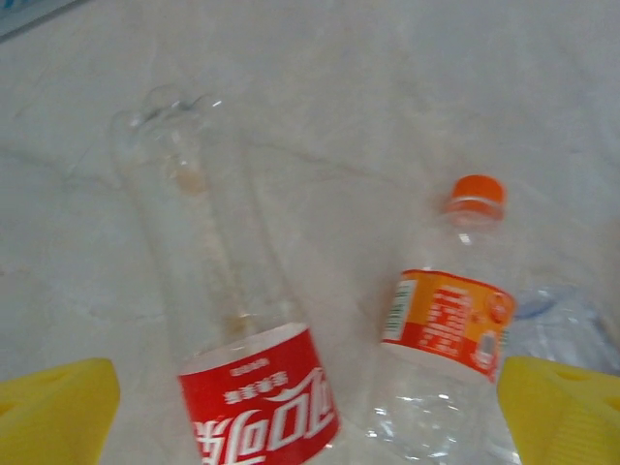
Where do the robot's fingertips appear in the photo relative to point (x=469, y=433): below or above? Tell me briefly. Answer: The robot's fingertips appear above point (x=469, y=433) in the photo.
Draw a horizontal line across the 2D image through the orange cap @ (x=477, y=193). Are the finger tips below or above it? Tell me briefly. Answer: In the 2D image, the finger tips are below the orange cap @ (x=477, y=193).
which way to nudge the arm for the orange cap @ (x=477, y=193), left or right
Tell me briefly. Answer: Right!
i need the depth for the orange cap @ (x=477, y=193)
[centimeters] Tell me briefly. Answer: 22.0 cm, roughly.
